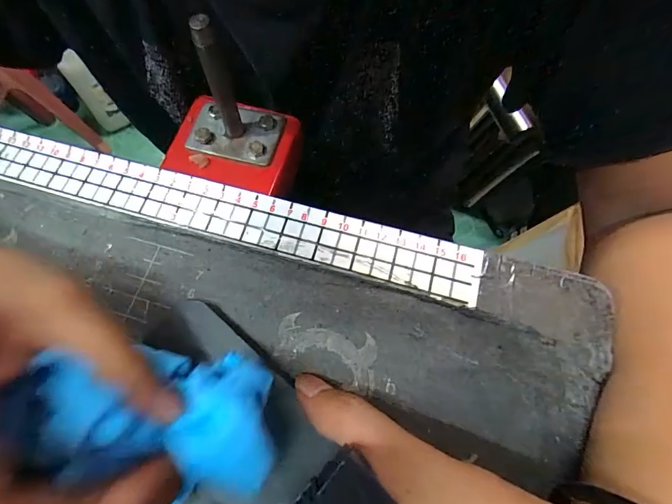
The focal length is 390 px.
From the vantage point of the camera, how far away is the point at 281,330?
7.29 inches

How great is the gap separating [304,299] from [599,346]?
0.14 m

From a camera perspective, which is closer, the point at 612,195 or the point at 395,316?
the point at 395,316

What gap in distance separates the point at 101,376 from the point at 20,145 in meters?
0.18

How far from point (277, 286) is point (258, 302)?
0.01 metres

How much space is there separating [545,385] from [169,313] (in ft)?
0.58

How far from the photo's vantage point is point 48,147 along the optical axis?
0.22 metres

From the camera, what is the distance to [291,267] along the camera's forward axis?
19.7 cm

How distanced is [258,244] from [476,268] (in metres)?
0.11

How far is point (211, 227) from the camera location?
0.20 m

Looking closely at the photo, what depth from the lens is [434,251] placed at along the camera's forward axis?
0.20m

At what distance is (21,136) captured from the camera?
0.22 metres

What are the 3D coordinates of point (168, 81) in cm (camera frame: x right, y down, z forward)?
(-11.2, -11.4, 24.9)

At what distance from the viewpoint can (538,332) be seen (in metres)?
0.19

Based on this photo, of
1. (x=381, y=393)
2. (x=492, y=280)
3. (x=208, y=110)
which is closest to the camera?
(x=381, y=393)

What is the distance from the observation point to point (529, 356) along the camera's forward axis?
0.18 meters

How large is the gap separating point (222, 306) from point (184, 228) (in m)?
0.05

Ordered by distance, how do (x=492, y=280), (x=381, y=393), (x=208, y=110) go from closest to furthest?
1. (x=381, y=393)
2. (x=492, y=280)
3. (x=208, y=110)

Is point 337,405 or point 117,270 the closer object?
point 337,405

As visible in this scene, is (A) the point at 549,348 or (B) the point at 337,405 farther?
(A) the point at 549,348

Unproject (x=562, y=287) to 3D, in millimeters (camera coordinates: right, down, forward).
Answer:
(110, 18, 199)

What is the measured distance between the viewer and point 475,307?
0.630ft

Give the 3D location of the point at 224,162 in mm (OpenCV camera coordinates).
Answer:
(-73, -58, 244)
